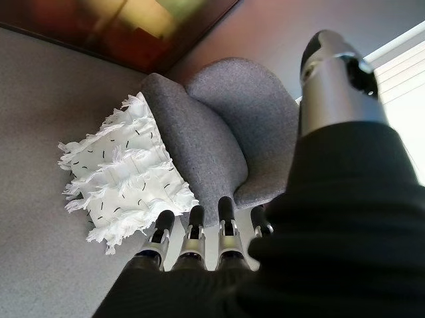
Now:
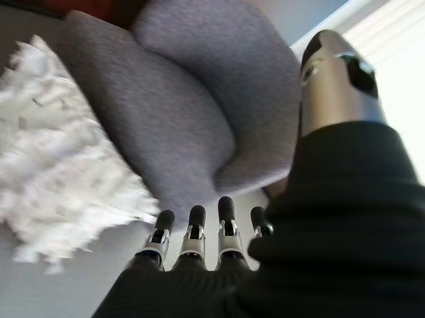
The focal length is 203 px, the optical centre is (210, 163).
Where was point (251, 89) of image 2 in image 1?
[263, 129]
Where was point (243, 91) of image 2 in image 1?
[257, 130]
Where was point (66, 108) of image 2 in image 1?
[152, 137]
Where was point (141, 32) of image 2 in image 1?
[191, 87]
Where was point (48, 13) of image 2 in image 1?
[114, 60]
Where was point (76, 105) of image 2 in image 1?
[157, 135]
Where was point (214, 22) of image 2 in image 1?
[241, 82]
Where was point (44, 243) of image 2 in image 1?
[120, 225]
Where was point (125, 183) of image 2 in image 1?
[182, 187]
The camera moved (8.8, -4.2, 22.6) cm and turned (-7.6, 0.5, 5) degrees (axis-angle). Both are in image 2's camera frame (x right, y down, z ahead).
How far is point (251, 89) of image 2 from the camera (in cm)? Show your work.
In image 1: (263, 129)
Lens distortion: small
Without the rotation = (263, 129) rotated by (7.6, -0.5, -5) degrees = (258, 96)
Disparity in x = 258 − 251 = 7 px, too small to triangulate
Depth by eye ≈ 92.4 cm
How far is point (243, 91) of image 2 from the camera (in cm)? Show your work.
In image 1: (257, 130)
Lens distortion: small
Without the rotation = (257, 130) rotated by (7.6, -0.5, -5) degrees = (252, 98)
Disparity in x = 252 − 243 = 9 px, too small to triangulate
Depth by eye ≈ 93.6 cm
